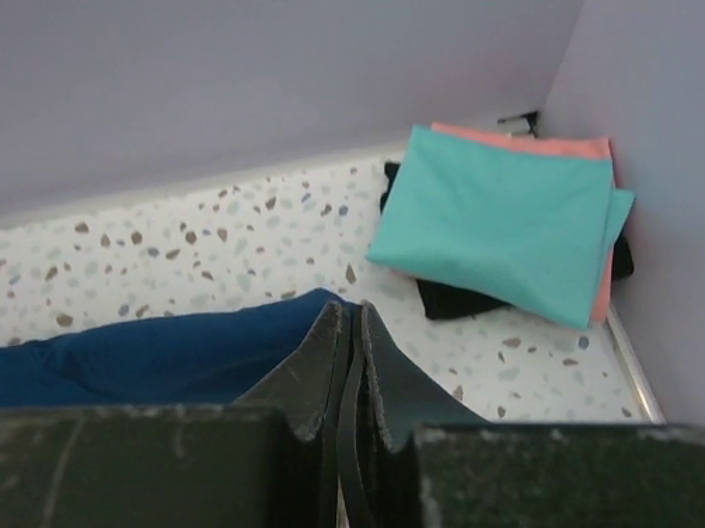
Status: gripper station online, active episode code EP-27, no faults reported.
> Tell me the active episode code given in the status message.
The active episode code is EP-27.
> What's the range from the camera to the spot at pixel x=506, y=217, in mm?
Maybe 597mm.
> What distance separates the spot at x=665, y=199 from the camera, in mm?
552mm or so.
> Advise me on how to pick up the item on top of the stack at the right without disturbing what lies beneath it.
Pinch only the top layer near an edge and lift it slowly so the layers underneath stay in place.
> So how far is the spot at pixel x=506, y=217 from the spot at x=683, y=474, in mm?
I'd say 588mm.
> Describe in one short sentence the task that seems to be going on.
The gripper seems to be handling fabric, probably to fold it or add it to a stack.
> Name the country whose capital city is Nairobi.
Nairobi is the capital of Kenya.
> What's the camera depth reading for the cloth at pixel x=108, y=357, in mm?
Maybe 600mm.
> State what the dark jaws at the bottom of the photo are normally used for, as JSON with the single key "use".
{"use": "gripping and picking up objects"}
